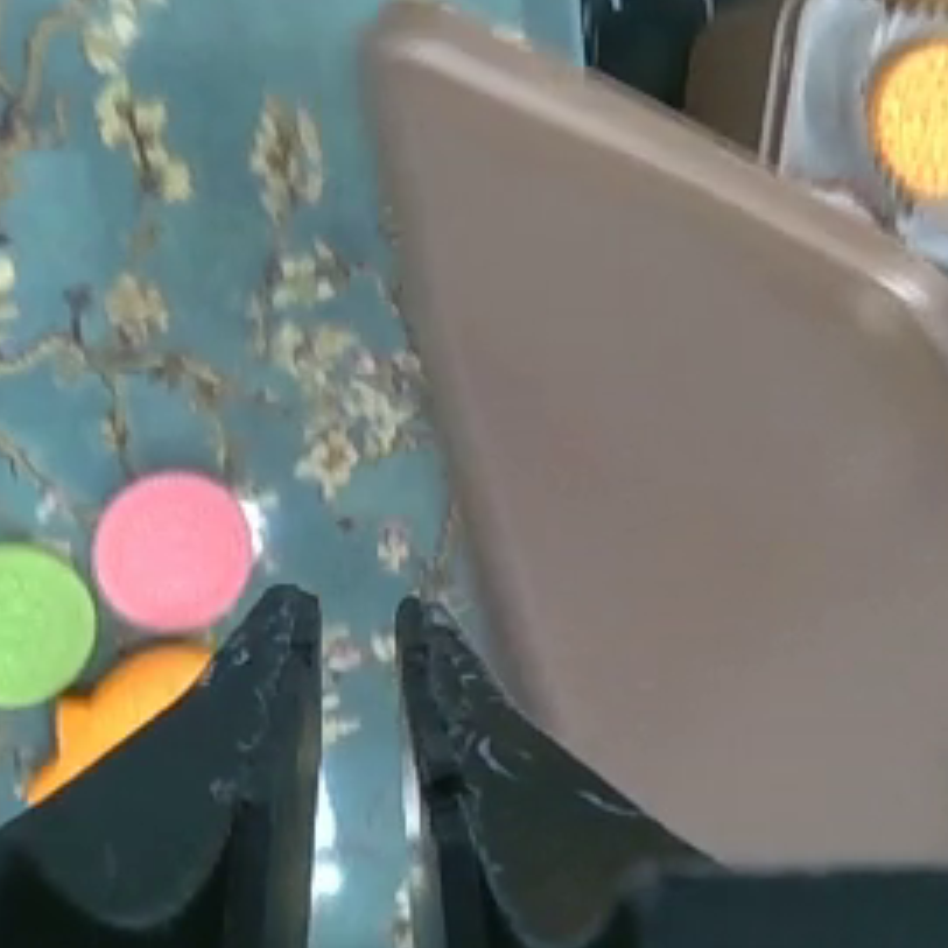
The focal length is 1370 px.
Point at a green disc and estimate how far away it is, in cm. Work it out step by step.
Position in the image: (8, 606)
Edge pixels: (12, 543), (12, 708)
Span in the image = 708 - 543 = 165 px
True span ~ 4.5 cm
Depth = focal length * true span / span in the image = 1370 * 4.5 / 165 = 37.4 cm
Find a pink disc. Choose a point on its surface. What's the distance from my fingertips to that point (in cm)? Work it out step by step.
Where the fingertips would meet: at (365, 620), depth ~ 14.9 cm
Pink disc: at (173, 554), depth ~ 37.6 cm
Ahead = object depth - fingertip depth = 37.6 - 14.9 = 22.7 cm
Right of the fingertips ~ -5.6 cm
Down from the fingertips ~ 1.1 cm
Total distance = sqrt(ahead**2 + right**2 + down**2) = sqrt(22.7**2 + (-5.6)**2 + 1.1**2) = 23.4 cm
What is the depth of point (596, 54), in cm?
40.9
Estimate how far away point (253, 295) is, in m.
0.381
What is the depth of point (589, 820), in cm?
8.4
